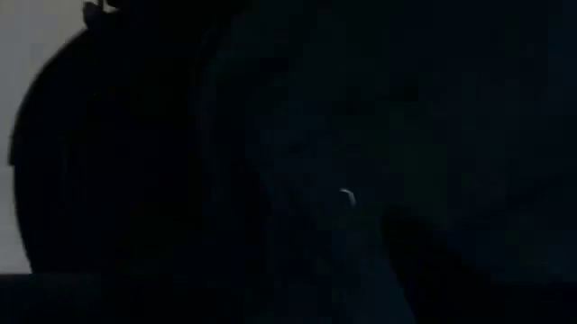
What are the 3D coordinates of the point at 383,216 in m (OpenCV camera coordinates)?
(0.053, 0.030, 0.166)

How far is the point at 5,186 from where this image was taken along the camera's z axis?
18.7 centimetres

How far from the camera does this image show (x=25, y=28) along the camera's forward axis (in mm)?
163

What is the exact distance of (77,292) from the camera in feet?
0.118

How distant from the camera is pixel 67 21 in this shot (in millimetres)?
163

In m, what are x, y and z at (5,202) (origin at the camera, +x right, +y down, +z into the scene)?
(-0.185, 0.026, 0.189)

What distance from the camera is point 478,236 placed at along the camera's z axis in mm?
168

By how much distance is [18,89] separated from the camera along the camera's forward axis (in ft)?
0.561

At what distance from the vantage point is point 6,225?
0.193 metres

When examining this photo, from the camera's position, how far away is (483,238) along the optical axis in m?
0.169

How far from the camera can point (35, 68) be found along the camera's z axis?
16.8cm

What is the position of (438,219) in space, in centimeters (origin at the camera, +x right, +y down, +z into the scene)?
(8.4, 3.2, 16.6)
